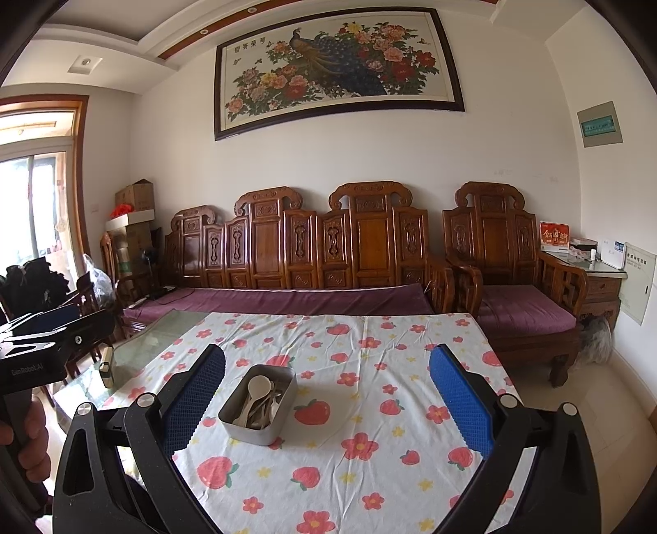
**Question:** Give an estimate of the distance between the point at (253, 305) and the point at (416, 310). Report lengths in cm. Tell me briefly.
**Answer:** The real-world distance between the point at (253, 305) and the point at (416, 310) is approximately 87.9 cm.

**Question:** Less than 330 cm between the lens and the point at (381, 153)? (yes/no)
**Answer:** Yes.

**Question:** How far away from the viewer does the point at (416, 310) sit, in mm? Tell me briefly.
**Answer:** The point at (416, 310) has a depth from the camera of 1152 mm.

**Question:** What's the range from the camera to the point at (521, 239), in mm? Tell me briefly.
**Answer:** Along the camera's viewing axis, the point at (521, 239) is 1266 mm out.

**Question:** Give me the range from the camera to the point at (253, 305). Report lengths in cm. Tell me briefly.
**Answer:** The point at (253, 305) lies at roughly 139.2 cm from the camera.

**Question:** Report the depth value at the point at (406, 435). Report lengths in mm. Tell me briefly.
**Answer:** The point at (406, 435) is at a depth of 406 mm.

